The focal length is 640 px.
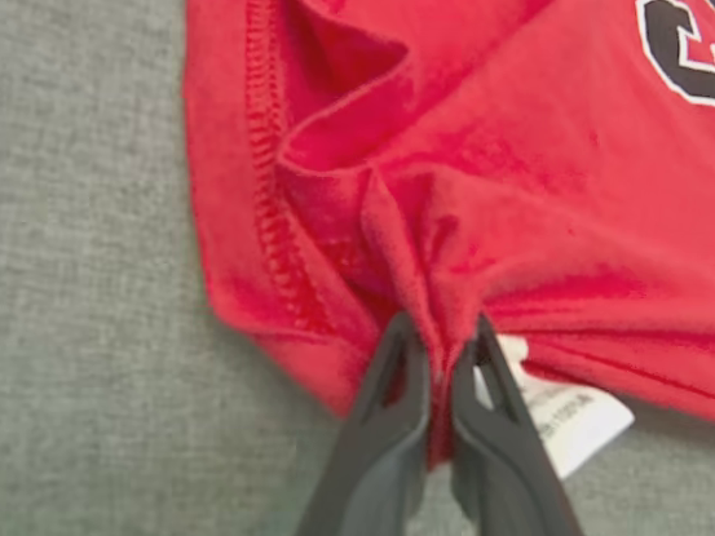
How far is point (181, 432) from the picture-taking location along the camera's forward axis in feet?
0.336

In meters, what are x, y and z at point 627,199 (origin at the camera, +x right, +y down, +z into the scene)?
(0.072, -0.018, 0.163)

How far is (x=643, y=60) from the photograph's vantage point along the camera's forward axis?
0.195 m

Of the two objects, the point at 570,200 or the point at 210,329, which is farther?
the point at 570,200

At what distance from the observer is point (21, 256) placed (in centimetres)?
10.0

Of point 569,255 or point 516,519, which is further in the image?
point 569,255

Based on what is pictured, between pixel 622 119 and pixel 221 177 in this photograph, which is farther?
pixel 622 119

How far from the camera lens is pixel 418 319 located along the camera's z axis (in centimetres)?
9.9

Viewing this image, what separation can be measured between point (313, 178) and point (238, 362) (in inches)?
1.38

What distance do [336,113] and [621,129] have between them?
93 millimetres

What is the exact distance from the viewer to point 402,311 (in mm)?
101

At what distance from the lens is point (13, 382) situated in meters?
0.095

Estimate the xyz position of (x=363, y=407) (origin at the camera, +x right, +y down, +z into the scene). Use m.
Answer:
(0.001, 0.018, 0.083)

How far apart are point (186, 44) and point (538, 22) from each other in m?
0.086

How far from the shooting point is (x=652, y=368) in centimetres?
14.5

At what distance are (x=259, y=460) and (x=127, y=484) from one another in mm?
20

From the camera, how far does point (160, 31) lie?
12.4cm

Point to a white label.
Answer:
[568, 419]
